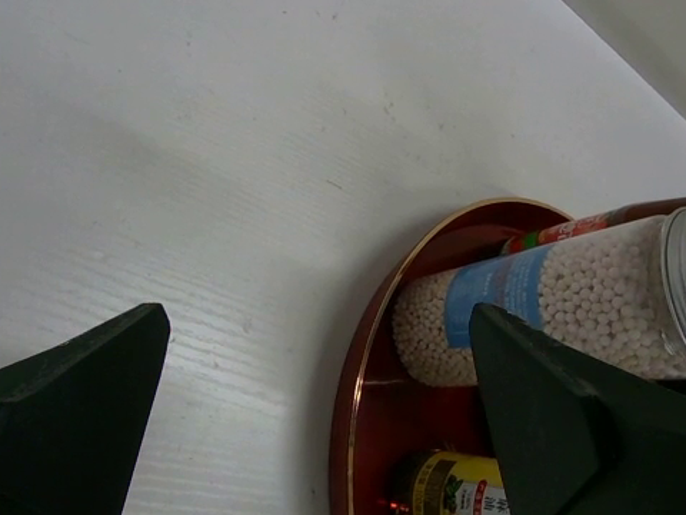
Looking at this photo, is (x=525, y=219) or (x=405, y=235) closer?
(x=405, y=235)

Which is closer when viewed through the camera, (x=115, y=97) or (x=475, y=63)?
(x=115, y=97)

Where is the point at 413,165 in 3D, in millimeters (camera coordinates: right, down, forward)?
(41, -54, 326)

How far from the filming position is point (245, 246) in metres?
0.25

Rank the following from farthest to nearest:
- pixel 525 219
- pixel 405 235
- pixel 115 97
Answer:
1. pixel 525 219
2. pixel 405 235
3. pixel 115 97

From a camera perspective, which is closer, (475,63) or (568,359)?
(568,359)

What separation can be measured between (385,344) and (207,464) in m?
0.10

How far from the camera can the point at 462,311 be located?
0.801 feet

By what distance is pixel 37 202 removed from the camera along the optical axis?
0.20m

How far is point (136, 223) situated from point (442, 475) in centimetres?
16.8

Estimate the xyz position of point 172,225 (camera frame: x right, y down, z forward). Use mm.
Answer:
(-71, -13, 231)

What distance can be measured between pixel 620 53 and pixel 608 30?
0.03 meters

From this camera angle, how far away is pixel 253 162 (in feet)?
0.86

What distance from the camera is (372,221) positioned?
298 millimetres

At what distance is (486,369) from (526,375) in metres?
0.03

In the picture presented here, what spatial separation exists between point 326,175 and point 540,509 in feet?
0.69

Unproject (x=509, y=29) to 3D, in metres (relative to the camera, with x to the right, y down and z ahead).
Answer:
(0.125, -0.172, 0.418)

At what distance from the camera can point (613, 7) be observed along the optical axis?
510 millimetres

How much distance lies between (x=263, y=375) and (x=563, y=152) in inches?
12.06

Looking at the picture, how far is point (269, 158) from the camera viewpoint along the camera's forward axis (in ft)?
0.87

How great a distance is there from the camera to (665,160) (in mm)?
541

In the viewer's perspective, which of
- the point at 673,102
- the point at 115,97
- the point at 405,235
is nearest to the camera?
the point at 115,97

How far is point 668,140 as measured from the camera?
1.814ft
